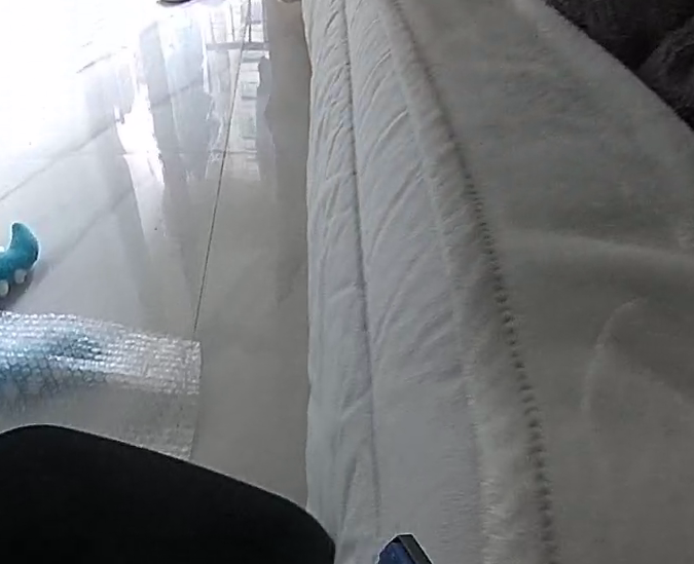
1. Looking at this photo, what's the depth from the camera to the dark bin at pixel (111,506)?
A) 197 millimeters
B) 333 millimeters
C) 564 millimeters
B
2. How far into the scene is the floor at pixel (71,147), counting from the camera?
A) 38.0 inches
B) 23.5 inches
A
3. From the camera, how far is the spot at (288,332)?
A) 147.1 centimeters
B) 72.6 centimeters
B
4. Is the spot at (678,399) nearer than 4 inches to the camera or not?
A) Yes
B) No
B
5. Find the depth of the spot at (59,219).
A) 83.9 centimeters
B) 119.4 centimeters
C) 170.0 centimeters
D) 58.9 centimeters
A
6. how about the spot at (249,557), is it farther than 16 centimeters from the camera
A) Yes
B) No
A
